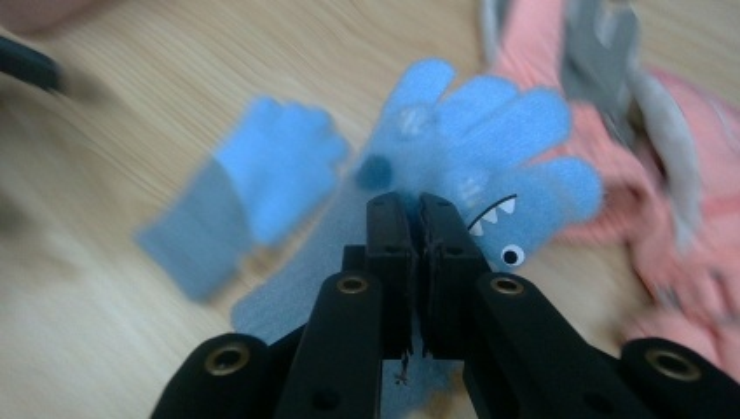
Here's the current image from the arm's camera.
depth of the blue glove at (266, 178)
0.222 m.
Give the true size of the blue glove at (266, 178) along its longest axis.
0.133 m.
